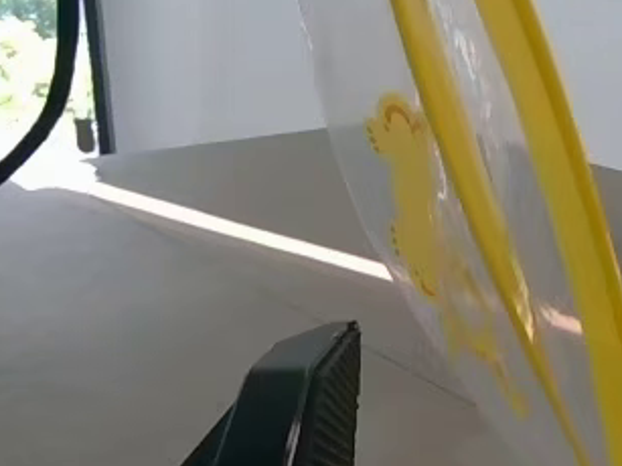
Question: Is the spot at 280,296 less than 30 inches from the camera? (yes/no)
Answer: Yes.

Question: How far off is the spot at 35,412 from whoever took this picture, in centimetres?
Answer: 31.4

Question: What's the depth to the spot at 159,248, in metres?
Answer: 0.503

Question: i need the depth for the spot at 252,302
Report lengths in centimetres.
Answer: 42.1

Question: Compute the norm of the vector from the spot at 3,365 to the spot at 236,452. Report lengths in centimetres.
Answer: 31.0

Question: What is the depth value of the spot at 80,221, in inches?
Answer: 21.7

